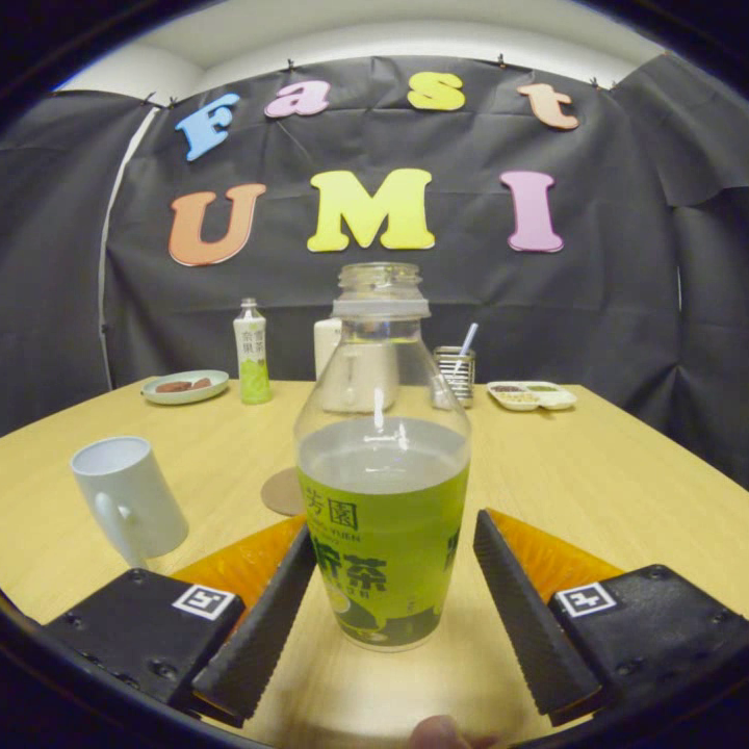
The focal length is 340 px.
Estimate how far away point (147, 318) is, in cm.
82.7
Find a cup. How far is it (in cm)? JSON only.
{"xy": [120, 464], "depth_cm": 16.2}
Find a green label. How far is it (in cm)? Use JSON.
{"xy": [383, 534], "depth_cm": 8.7}
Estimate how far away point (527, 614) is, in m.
0.067
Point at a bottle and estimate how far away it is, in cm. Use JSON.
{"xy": [383, 422], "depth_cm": 9.3}
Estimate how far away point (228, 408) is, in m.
0.583
